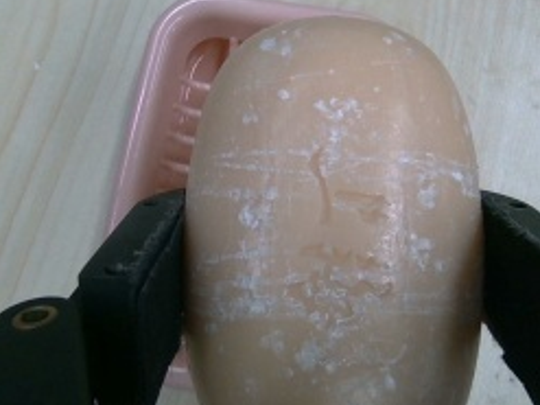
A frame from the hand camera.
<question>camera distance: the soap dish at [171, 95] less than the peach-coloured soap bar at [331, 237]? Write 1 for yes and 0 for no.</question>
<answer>0</answer>
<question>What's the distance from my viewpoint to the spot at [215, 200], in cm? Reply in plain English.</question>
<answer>The spot at [215, 200] appears at a camera distance of 8.0 cm.</answer>
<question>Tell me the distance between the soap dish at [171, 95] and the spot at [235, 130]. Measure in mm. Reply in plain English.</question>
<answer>The distance of the soap dish at [171, 95] from the spot at [235, 130] is about 88 mm.</answer>
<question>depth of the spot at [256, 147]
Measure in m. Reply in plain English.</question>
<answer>In camera coordinates, the spot at [256, 147] has a depth of 0.078 m.</answer>
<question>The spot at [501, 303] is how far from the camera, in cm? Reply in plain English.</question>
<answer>Seen from the camera, the spot at [501, 303] lies at a depth of 8.3 cm.</answer>
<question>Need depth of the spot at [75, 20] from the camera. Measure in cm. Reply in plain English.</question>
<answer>In this image, the depth of the spot at [75, 20] is roughly 19.0 cm.</answer>
